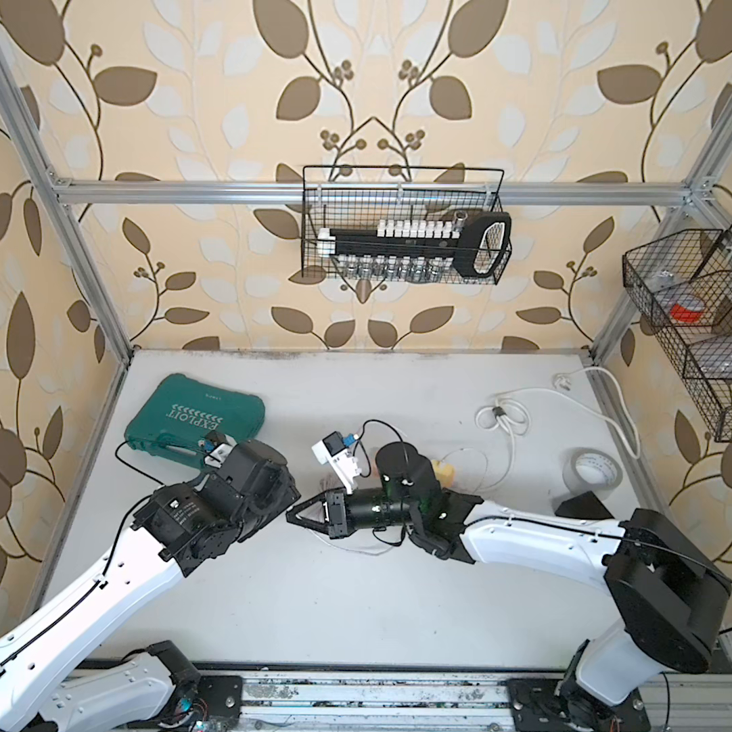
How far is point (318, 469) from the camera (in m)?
0.723
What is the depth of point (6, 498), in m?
0.850
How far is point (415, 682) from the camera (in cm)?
78.2
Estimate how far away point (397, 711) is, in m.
0.750
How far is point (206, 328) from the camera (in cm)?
120.8
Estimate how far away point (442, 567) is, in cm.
86.6
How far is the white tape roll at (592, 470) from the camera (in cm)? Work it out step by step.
Actual size ~ 11.4 cm
Endpoints: (562, 467), (622, 474)
Size in pixels = sqrt((622 - 562)**2 + (474 - 467)**2) = 60 px
Focal length ~ 500 px
Depth = focal length * actual size / size in pixels = 500 * 11.4 / 60 = 95.0 cm
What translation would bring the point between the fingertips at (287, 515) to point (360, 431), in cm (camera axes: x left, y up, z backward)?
-10.7, 12.8, 3.7
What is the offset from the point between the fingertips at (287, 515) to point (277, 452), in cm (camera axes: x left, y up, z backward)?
-0.1, 11.0, 15.1
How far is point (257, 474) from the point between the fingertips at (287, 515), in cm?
21.4
